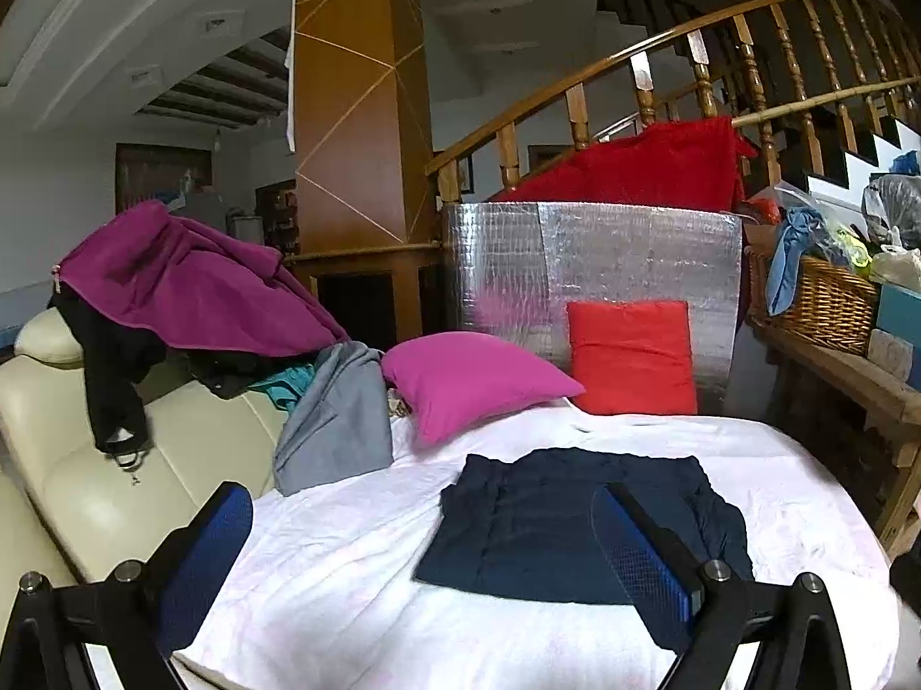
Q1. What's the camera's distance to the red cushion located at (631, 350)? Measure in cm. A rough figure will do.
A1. That's 108 cm.

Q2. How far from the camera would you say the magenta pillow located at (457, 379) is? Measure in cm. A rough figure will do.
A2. Roughly 85 cm.

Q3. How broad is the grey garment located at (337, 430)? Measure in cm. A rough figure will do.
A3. Close to 23 cm.

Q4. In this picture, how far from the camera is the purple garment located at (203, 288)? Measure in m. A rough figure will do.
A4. Estimated at 0.70 m.

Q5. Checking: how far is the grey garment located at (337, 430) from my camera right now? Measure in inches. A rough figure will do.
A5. Maybe 34 in.

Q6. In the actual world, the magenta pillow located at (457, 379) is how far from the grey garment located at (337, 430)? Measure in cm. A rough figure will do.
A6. It's about 28 cm.

